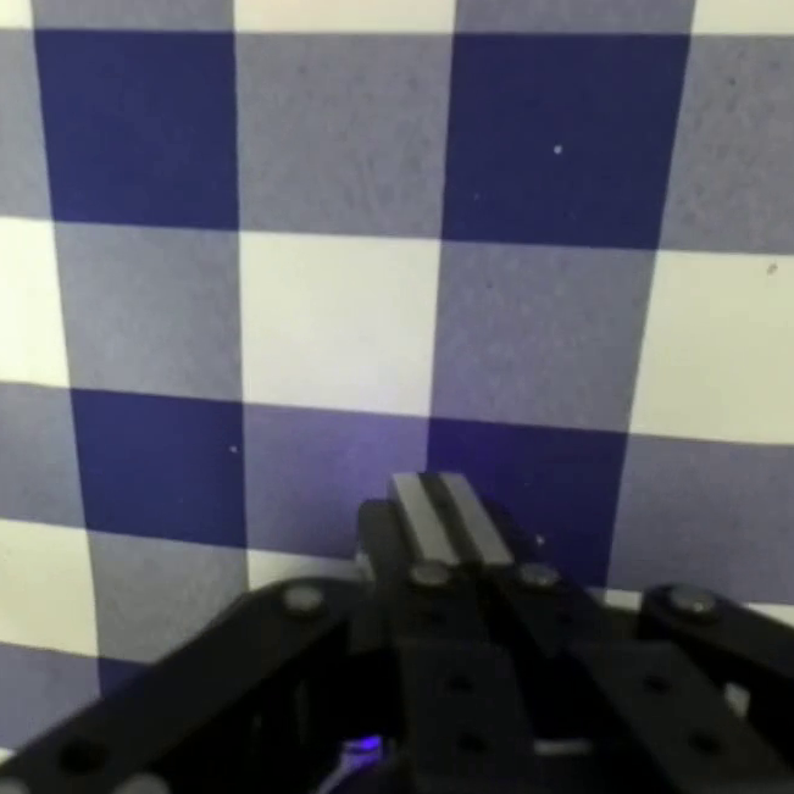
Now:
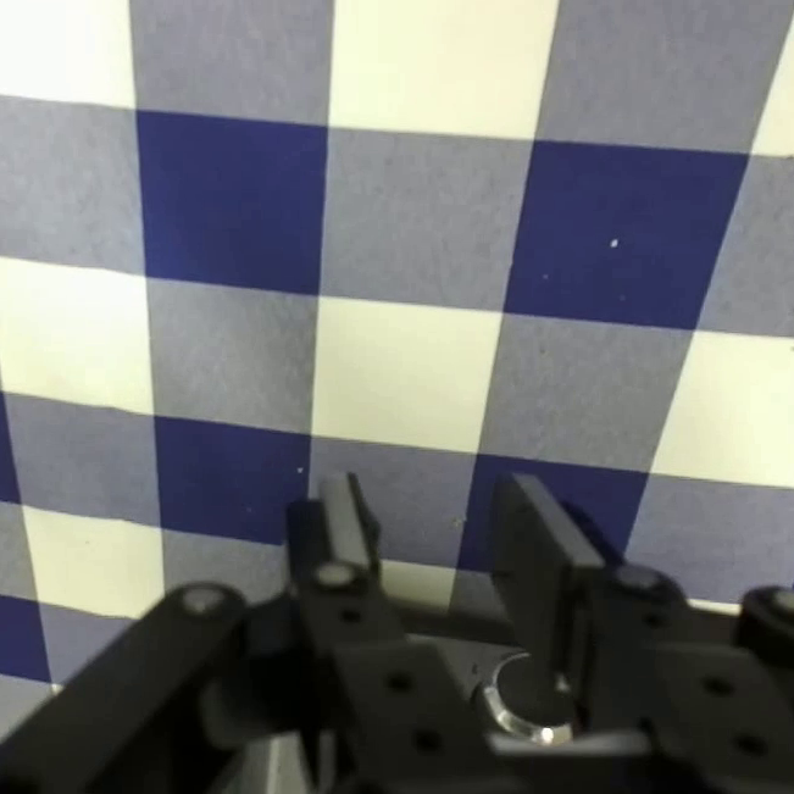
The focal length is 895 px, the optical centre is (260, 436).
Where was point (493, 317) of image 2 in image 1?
[431, 247]
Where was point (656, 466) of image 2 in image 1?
[635, 424]
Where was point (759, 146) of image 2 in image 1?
[700, 24]
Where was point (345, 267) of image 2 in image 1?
[265, 196]
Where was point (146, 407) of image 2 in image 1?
[62, 380]
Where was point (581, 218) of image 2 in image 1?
[516, 122]
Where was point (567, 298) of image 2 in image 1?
[510, 218]
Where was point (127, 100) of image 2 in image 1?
[24, 19]
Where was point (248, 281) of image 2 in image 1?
[162, 222]
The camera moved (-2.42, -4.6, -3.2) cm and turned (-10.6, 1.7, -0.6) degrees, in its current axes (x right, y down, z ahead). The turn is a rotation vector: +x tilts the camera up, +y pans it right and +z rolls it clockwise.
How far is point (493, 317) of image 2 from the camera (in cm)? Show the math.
Same point in image 1: (431, 247)
Lens distortion: small
With the camera's turn undone = (431, 247) rotated by (10.6, -1.7, 0.6) degrees = (416, 68)
Shift in y = 68 - 317 = -249 px
Pixels from centre = 68 - 436 = -368 px
Depth = (focal length · move down - pixels from centre · move ahead) / shift = (895 · (-4.6) - (-368) · (-3.2)) / (-249) = (-4117 - 1177.6) / (-249) = -5294.6 / (-249) = 21.3 cm
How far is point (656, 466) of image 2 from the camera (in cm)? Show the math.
Same point in image 1: (635, 424)
Lens distortion: small
With the camera's turn undone = (635, 424) rotated by (10.6, -1.7, 0.6) degrees = (612, 261)
Shift in y = 261 - 466 = -205 px
Pixels from centre = 261 - 436 = -175 px
Depth = (focal length · move down - pixels from centre · move ahead) / shift = (895 · (-4.6) - (-175) · (-3.2)) / (-205) = (-4117 - 560) / (-205) = -4677 / (-205) = 22.8 cm
